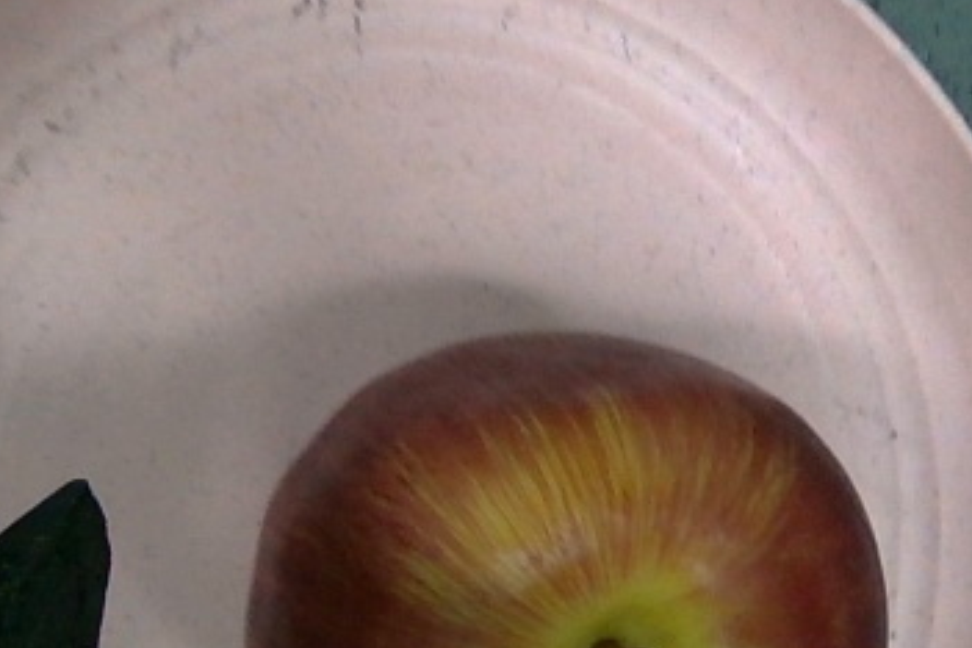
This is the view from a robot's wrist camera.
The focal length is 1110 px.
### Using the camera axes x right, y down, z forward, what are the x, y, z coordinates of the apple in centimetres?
(1.2, 3.0, 11.6)

